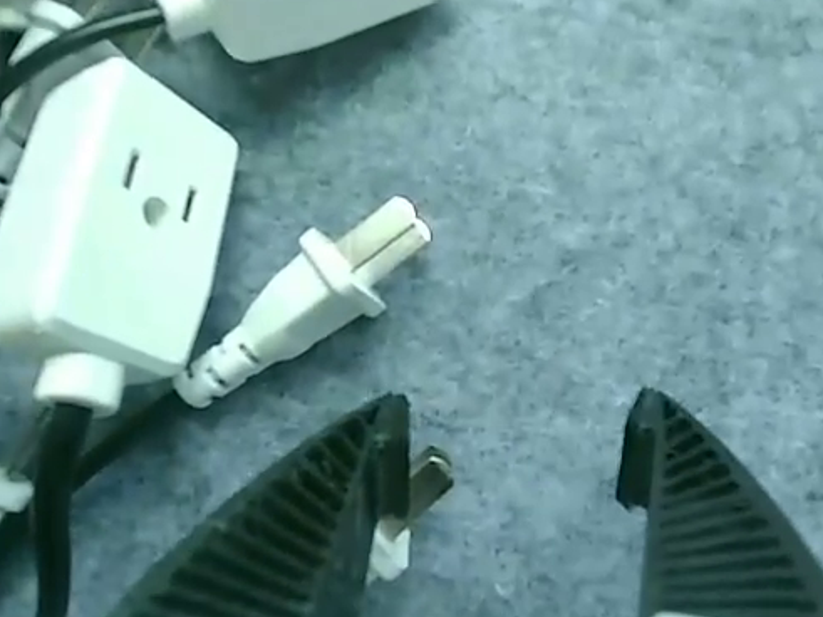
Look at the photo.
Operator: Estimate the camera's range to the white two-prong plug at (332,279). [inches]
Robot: The depth is 5.0 inches.
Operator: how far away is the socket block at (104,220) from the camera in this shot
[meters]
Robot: The depth is 0.114 meters.
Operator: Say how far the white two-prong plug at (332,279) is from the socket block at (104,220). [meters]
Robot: Best guess: 0.036 meters.
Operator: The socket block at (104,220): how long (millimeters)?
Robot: Around 46 millimeters, longest side.
